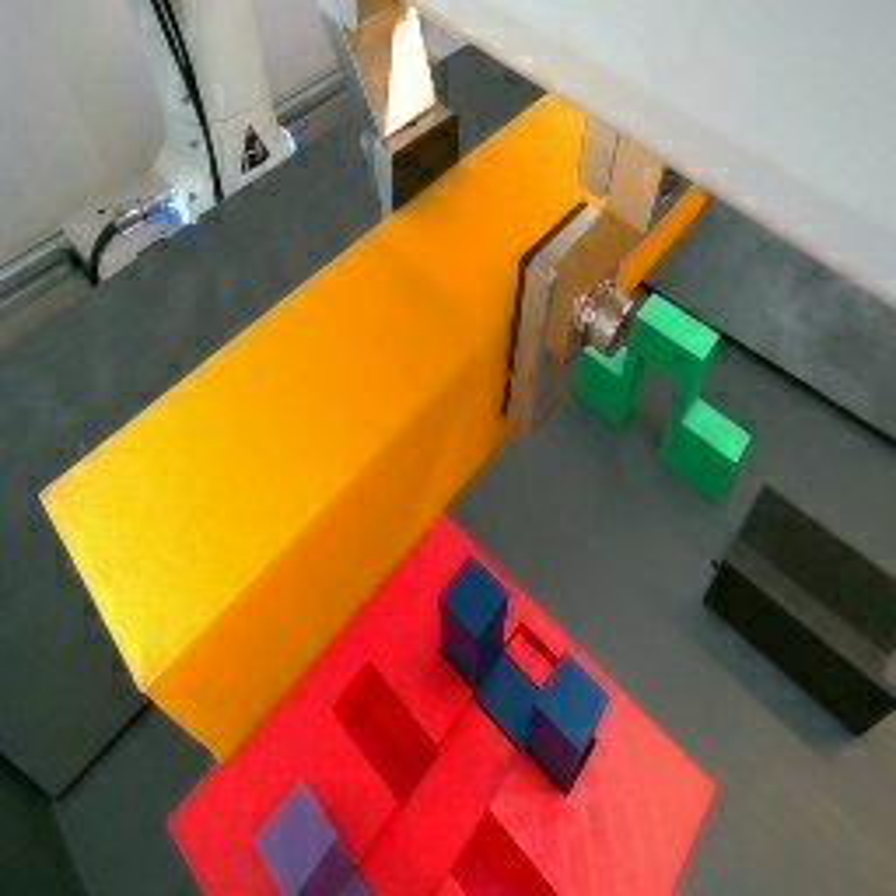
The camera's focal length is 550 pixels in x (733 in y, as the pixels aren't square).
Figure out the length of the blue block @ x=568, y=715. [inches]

2.1 inches

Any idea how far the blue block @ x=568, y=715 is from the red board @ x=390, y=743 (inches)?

5.6 inches

